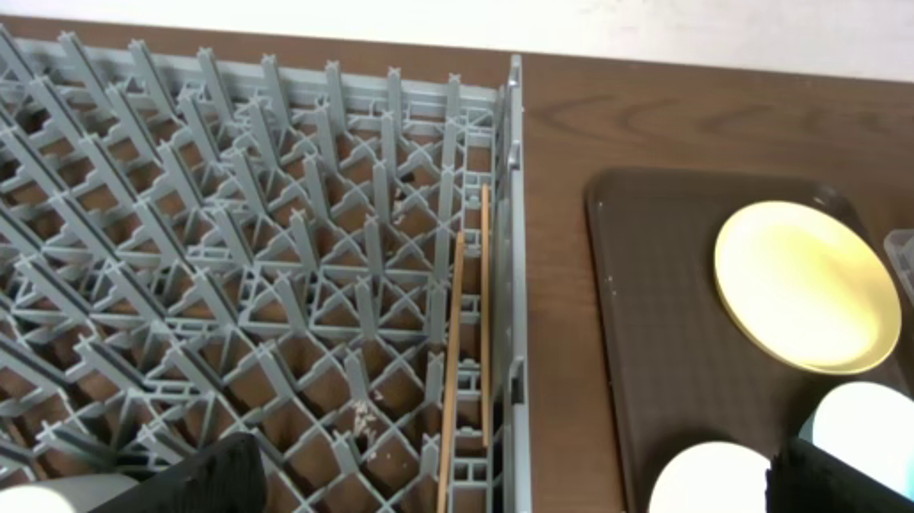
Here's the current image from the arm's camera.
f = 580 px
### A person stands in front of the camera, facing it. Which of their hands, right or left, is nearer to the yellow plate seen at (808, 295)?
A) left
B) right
A

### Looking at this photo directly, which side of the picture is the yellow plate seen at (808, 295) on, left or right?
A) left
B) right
B

